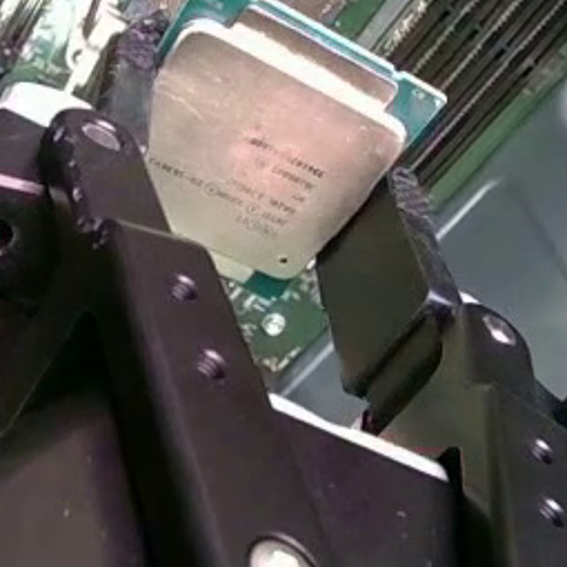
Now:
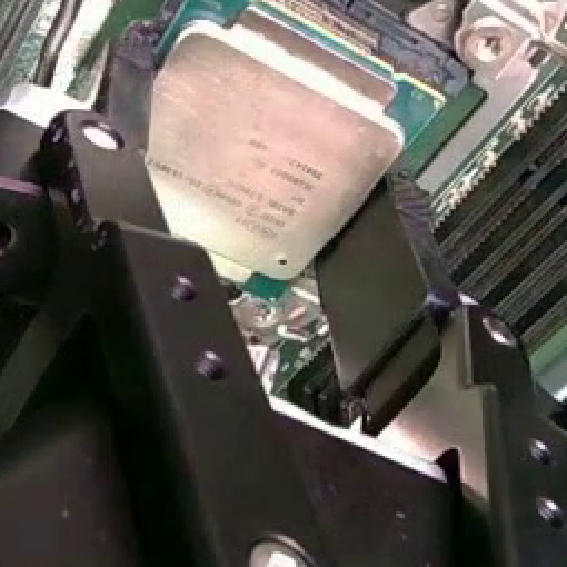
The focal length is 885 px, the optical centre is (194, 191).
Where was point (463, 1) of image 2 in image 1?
out of view
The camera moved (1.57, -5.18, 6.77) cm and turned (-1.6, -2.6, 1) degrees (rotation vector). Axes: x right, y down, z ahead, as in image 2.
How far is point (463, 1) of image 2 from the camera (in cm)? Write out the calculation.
Same point in image 1: out of view, so can't triangulate
Depth by eye ≈ 14.6 cm
